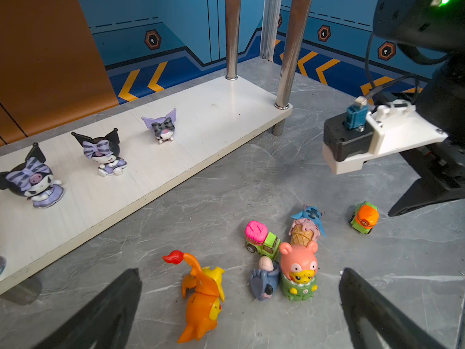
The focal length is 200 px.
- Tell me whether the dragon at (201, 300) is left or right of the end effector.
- left
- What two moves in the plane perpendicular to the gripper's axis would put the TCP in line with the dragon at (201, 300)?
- left: 3.8cm; down: 12.8cm
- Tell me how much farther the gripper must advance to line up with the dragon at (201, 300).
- 7.1cm
